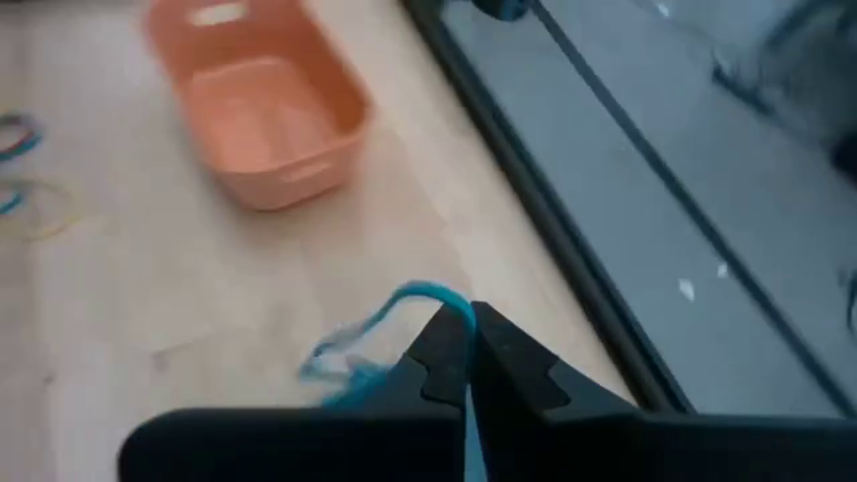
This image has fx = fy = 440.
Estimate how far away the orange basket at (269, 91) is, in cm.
29.6
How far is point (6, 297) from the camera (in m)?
0.231
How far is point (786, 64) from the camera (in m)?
1.885
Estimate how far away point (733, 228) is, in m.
1.470
